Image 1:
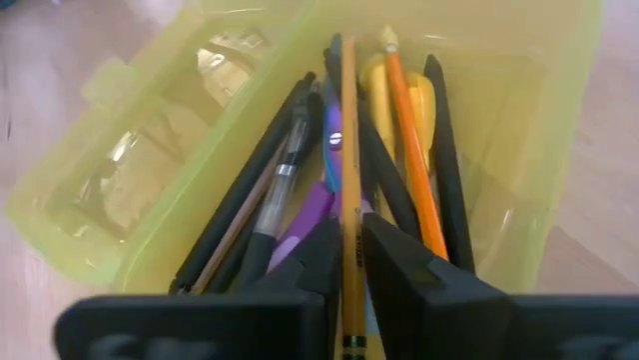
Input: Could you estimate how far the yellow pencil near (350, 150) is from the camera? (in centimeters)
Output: 12.0
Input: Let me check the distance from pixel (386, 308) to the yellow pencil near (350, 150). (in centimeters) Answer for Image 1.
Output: 5.9
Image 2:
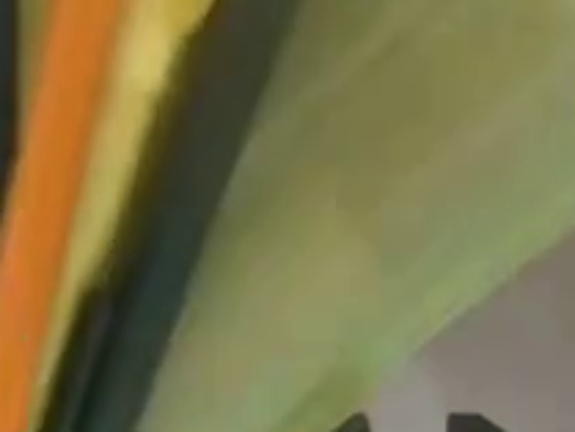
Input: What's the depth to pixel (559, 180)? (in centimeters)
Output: 11.7
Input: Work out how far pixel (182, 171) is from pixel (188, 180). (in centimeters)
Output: 0.1
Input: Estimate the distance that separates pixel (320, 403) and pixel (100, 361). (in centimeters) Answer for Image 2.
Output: 3.1
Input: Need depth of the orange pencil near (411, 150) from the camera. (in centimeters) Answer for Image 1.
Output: 13.6
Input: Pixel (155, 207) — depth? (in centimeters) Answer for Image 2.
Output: 10.7
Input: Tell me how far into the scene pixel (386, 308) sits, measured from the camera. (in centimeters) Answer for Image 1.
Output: 8.0
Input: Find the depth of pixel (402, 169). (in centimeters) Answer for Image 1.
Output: 13.8
